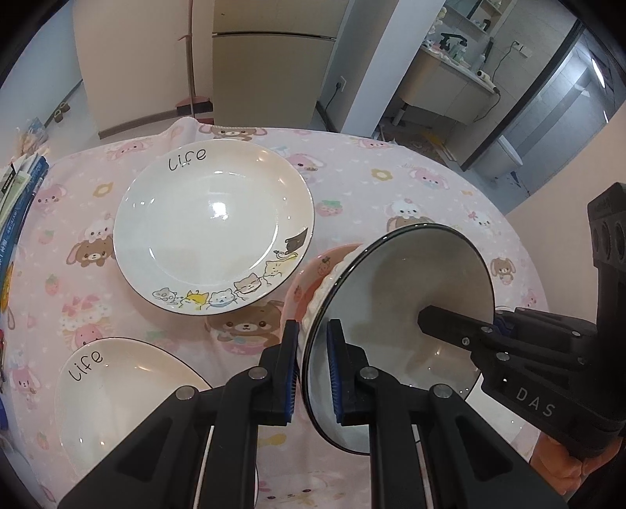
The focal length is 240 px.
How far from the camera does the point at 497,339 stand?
0.088m

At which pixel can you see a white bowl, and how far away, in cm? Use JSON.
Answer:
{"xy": [395, 313], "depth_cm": 14.2}

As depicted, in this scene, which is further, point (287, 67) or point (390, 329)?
point (287, 67)

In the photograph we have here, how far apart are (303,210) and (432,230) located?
14.4cm

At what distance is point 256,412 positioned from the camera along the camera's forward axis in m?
0.064

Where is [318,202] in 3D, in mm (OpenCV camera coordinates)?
(6, -72, 273)

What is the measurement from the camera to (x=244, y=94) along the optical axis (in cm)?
86.8

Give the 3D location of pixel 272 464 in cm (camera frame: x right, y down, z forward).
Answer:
(-3.4, 16.8, 14.8)

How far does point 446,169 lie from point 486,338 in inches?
15.82

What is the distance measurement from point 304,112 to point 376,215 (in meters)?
1.067

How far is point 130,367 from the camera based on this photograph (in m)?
0.141

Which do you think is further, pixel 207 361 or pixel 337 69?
pixel 337 69

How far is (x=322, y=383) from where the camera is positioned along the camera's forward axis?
0.112 meters

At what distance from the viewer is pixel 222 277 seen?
210 mm

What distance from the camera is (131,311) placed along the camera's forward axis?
173mm

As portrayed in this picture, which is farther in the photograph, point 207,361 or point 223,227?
point 223,227

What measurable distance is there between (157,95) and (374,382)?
1711mm

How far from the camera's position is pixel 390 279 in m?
0.135
